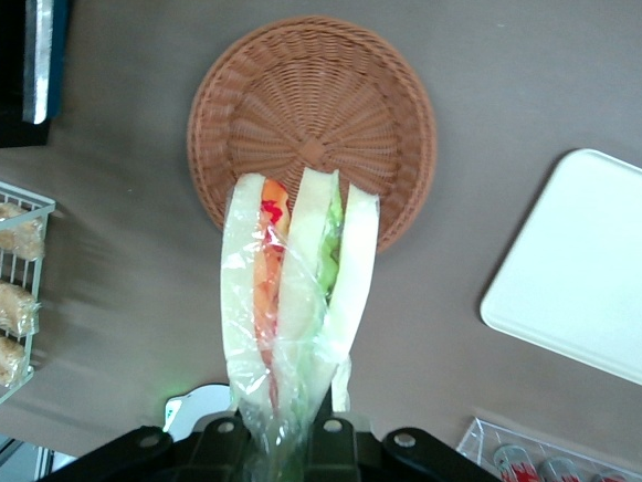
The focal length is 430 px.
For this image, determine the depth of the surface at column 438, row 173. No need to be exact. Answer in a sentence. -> Relative to the camera, the surface at column 438, row 173 sits at a depth of 551 mm.
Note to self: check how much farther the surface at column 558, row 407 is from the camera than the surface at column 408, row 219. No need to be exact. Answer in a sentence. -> The front-to-back separation from the surface at column 408, row 219 back to the surface at column 558, row 407 is 120 mm.
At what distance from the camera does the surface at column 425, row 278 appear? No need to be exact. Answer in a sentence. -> From the viewpoint of this photo, the surface at column 425, row 278 is 594 mm away.
